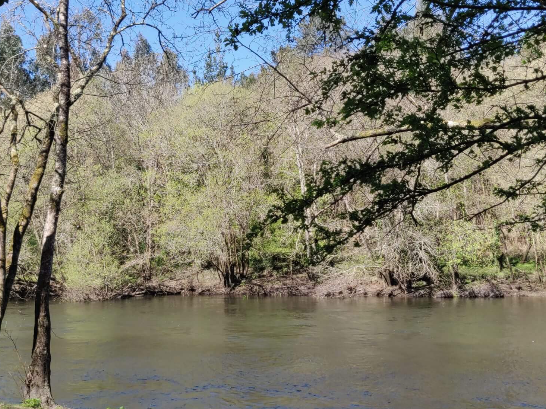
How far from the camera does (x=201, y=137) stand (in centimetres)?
3155

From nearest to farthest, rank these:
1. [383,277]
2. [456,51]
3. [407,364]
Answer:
[456,51] → [407,364] → [383,277]

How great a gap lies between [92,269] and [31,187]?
21519mm

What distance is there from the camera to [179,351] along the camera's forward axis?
16.4m

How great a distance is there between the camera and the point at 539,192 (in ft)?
20.5

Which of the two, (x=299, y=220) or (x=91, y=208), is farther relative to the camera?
(x=91, y=208)

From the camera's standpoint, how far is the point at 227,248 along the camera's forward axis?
31.6 m

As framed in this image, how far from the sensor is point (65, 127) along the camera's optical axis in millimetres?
8649

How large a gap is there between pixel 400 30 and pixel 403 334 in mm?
13887

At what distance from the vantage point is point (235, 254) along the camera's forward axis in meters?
32.2

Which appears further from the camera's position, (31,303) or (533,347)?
(31,303)

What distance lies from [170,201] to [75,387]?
792 inches

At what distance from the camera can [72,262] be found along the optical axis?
1164 inches

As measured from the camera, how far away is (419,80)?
5078 mm

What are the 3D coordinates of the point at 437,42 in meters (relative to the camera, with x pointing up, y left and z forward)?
(1.31, -1.32, 5.28)

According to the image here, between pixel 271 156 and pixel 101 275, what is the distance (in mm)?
9912

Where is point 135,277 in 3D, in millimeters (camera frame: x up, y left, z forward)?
(-3668, 6901, 32241)

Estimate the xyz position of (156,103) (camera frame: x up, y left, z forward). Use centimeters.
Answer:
(270, 310, 1701)

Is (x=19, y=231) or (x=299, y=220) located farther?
(x=19, y=231)

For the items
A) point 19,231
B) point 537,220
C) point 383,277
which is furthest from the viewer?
point 383,277

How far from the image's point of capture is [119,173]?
3286 centimetres

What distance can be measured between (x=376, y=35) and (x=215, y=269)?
28.0 metres

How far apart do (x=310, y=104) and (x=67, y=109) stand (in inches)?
163
